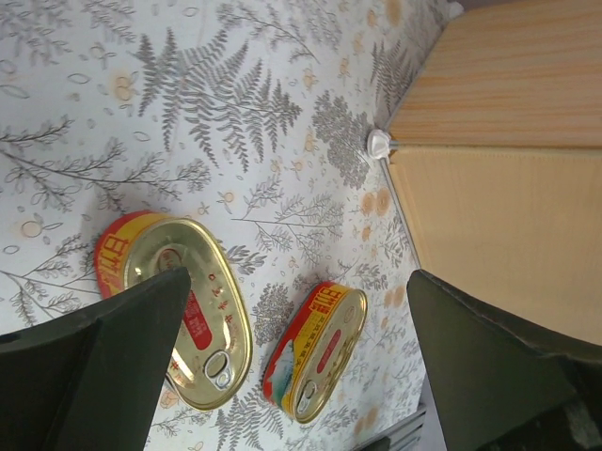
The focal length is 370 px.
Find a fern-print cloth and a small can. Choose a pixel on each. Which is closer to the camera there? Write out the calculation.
Fern-print cloth: pixel (224, 115), depth ≈ 27.6 cm
Small can: pixel (314, 349), depth ≈ 34.6 cm
Depths: 27.6 < 34.6
Closer to the camera: fern-print cloth
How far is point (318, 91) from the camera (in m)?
0.356
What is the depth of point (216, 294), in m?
0.249
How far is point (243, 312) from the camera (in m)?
0.268
